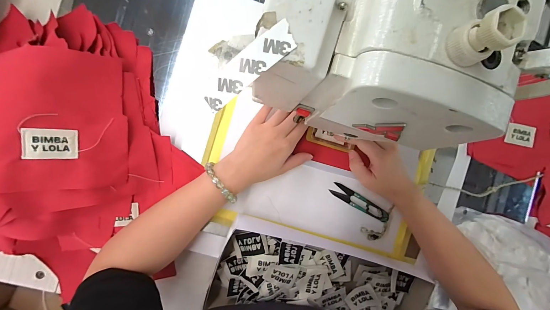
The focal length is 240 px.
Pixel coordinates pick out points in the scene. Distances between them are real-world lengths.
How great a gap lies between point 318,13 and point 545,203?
62.0 centimetres

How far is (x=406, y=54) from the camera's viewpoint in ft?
0.39

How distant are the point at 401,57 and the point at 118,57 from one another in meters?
0.35

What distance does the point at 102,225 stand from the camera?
0.33m

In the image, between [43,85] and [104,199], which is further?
[104,199]

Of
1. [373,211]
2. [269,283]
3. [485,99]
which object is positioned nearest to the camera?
[485,99]

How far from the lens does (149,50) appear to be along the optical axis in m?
0.35

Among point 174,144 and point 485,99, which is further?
point 174,144

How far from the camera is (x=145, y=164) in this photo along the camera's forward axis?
0.33 meters

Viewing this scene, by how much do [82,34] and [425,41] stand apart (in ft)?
1.32

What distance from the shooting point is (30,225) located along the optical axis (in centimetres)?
28.8

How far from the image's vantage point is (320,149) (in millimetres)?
372

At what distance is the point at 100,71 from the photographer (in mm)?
307

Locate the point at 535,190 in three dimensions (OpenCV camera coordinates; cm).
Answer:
(48.1, 6.6, 44.1)

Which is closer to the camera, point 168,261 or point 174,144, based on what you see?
point 168,261

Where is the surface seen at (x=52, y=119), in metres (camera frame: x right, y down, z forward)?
(-0.258, -0.041, 0.276)

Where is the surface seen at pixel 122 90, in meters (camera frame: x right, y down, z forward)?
(-0.205, -0.087, 0.321)

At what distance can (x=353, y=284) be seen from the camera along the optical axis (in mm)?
384

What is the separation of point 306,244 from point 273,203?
0.08 m

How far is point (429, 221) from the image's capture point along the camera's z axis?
1.143ft

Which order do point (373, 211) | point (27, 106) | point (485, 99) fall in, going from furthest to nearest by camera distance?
point (373, 211)
point (27, 106)
point (485, 99)

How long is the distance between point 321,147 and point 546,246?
0.35 metres

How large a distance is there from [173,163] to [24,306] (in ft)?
2.04
